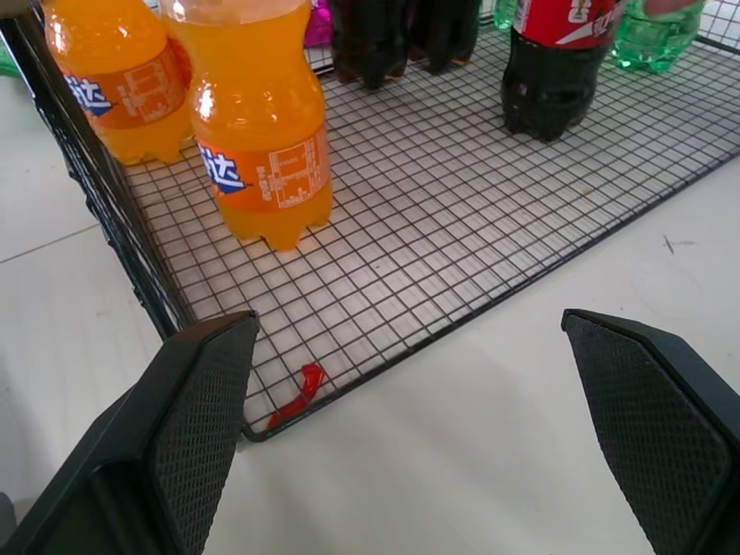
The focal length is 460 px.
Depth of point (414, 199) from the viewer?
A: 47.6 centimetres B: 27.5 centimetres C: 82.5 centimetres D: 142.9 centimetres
B
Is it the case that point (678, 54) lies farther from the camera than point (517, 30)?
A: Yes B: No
A
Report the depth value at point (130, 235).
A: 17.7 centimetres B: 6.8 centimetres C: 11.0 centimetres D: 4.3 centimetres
C
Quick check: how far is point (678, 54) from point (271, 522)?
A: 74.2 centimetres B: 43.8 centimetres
B
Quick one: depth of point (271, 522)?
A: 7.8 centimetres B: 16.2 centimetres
B
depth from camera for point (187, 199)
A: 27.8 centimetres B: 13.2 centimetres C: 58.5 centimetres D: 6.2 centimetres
A
